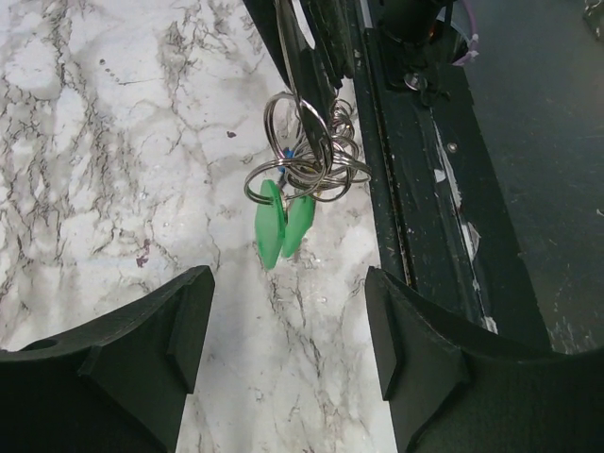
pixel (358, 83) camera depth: 0.446 m
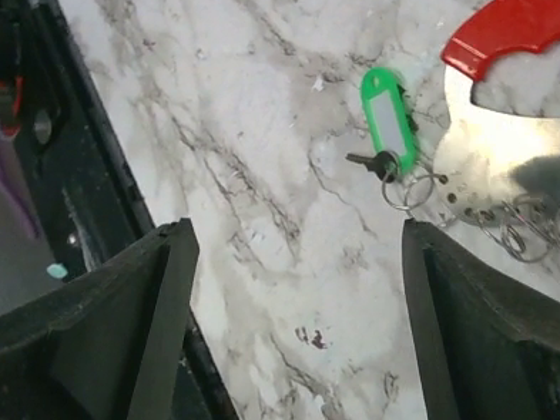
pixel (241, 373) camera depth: 0.349 m
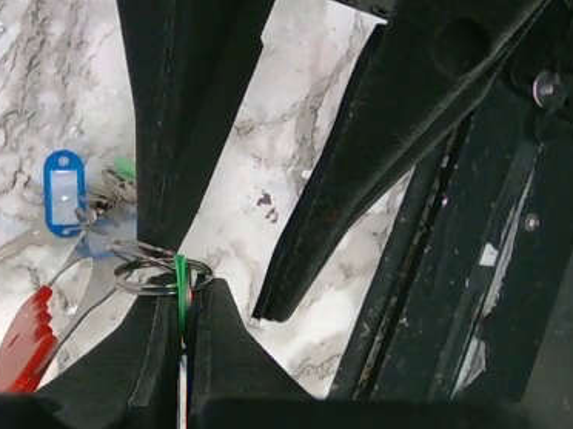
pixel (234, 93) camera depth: 0.151 m
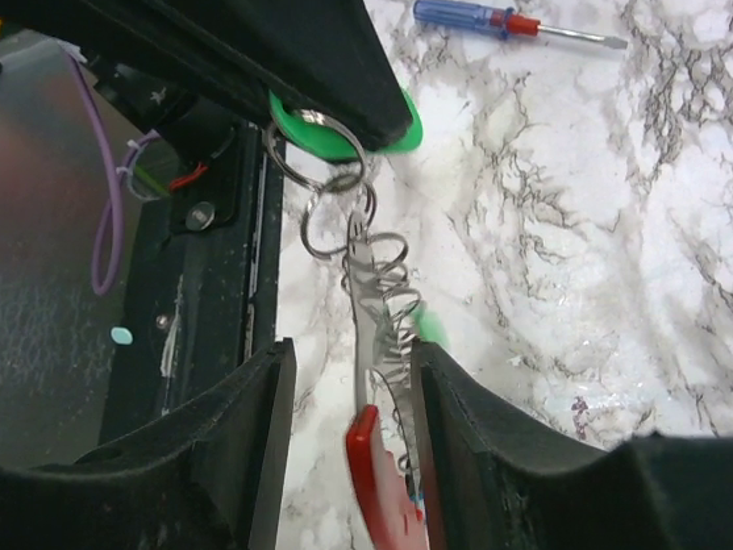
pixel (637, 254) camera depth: 0.328 m
